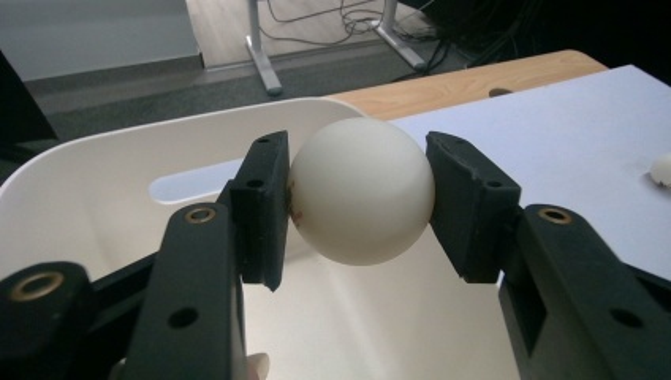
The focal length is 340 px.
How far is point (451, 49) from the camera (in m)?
2.02
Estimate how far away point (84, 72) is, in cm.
159.8
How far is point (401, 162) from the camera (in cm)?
10.3
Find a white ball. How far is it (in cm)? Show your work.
Location: (360, 173)
Edges: (357, 117), (366, 263)
Span in the image = √((366 − 357)² + (263 − 117)²) = 146 px
Actual span ≈ 4.7 cm
Depth = focal length × actual span ÷ span in the image = 340 × 4.7 ÷ 146 = 10.9 cm
